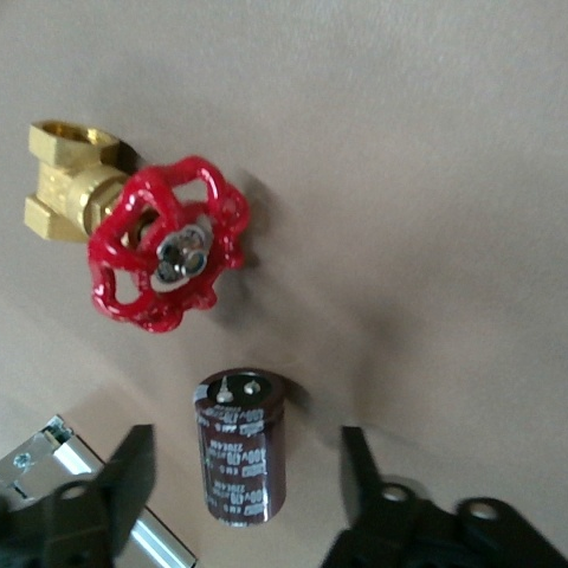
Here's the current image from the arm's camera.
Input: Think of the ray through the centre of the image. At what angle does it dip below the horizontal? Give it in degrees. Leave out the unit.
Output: 62
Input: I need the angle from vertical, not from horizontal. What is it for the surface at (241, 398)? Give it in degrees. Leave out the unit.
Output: 5
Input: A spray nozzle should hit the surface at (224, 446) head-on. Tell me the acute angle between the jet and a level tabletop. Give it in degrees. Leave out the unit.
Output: 86
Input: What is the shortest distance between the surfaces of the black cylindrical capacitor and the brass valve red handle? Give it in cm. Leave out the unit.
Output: 2.7
